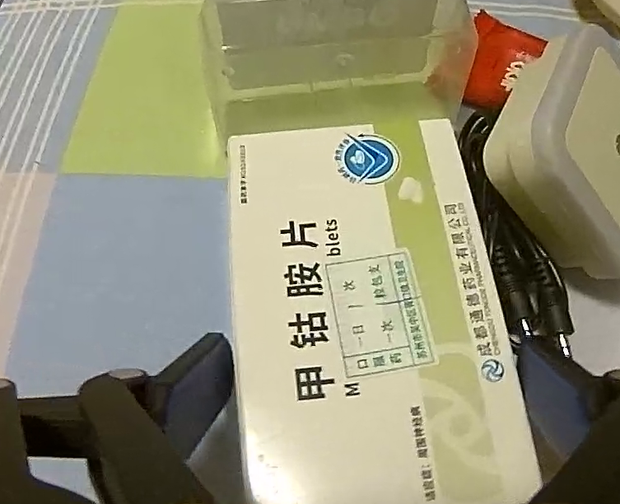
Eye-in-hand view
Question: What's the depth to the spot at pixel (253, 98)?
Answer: Around 19.2 centimetres.

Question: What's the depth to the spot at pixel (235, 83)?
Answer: Around 18.8 centimetres.

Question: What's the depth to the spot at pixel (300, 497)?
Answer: Around 13.8 centimetres.

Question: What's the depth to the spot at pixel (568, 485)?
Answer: Around 6.7 centimetres.

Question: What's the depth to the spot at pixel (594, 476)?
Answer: Around 6.8 centimetres.

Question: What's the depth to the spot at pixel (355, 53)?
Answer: Around 18.1 centimetres.

